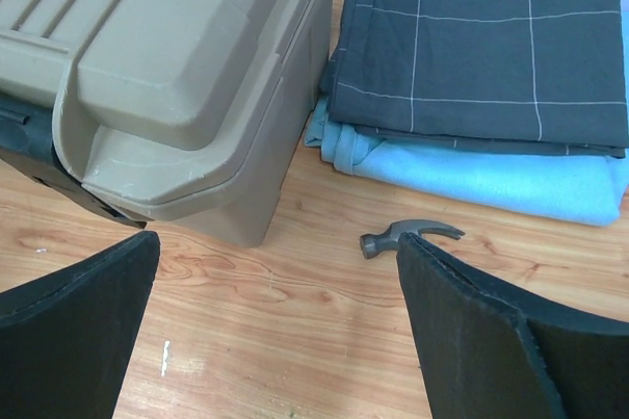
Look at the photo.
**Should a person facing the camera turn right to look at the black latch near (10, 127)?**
yes

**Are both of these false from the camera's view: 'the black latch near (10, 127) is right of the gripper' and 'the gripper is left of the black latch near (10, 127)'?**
yes

